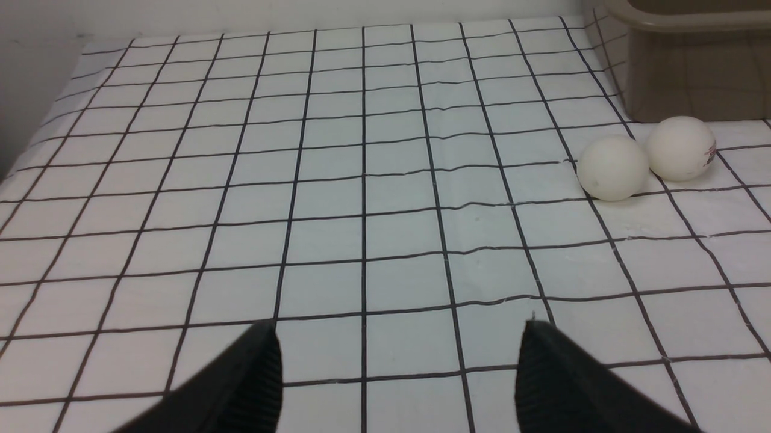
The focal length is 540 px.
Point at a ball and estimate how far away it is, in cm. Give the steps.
Position in the image: (611, 161)
Endpoints: (598, 139), (627, 197)
Span in pixels = √((627 − 598)² + (197 − 139)²) = 65 px
Physical span ≈ 3.8 cm
Distance from the camera = focal length × physical span ÷ span in pixels = 540 × 3.8 ÷ 65 = 31.6 cm
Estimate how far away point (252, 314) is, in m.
0.277
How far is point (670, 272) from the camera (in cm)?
29.1
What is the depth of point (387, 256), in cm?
30.4
